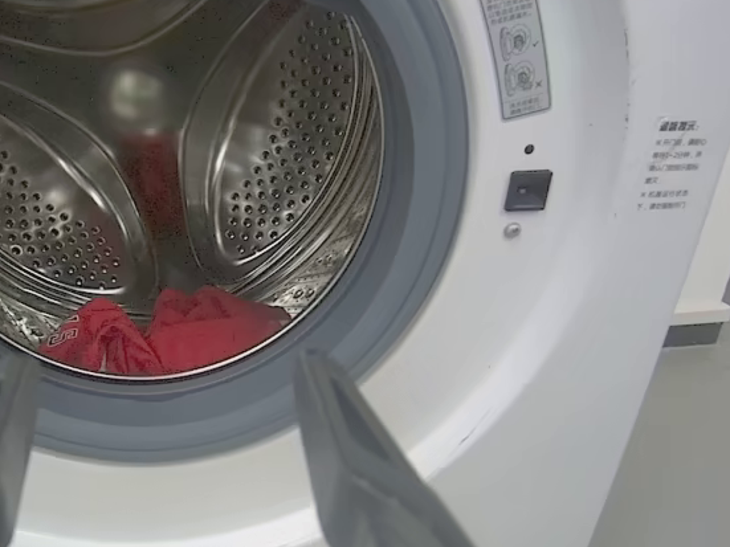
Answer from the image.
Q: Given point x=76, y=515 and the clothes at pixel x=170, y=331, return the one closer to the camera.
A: Point x=76, y=515
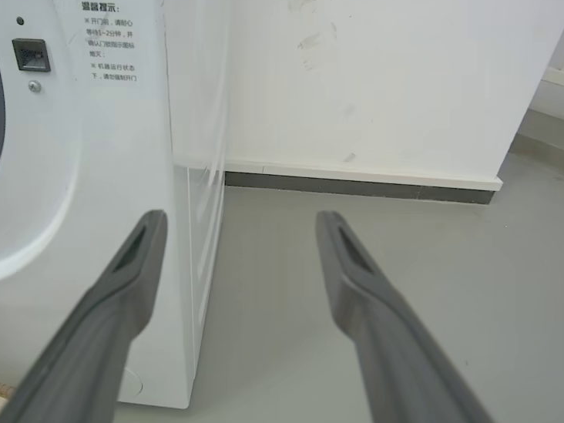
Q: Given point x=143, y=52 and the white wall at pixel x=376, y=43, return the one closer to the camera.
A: Point x=143, y=52
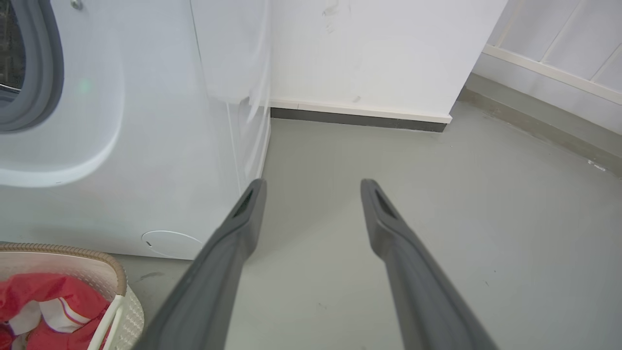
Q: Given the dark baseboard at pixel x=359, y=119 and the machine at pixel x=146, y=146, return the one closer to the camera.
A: The machine
